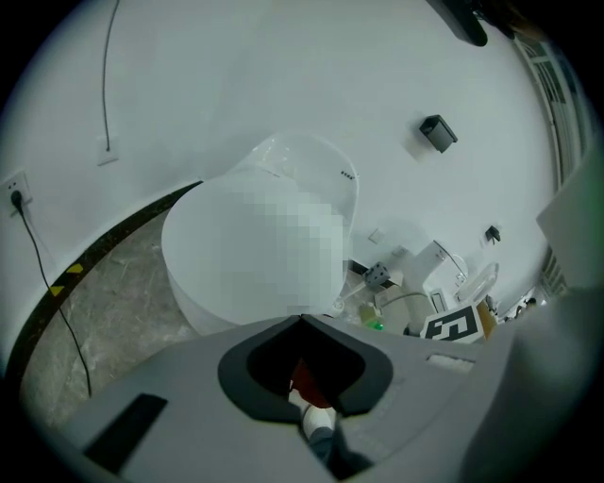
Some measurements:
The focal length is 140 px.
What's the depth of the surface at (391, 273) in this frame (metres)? It's about 1.068 metres away.
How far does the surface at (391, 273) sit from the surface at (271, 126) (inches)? I'd say 53.0 inches.
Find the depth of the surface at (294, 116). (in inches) 23.8 inches, roughly.
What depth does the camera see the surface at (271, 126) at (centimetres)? Looks like 64.9 centimetres.
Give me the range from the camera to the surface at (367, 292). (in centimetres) Maybe 99.3 centimetres.
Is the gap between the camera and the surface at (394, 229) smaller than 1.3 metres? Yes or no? Yes
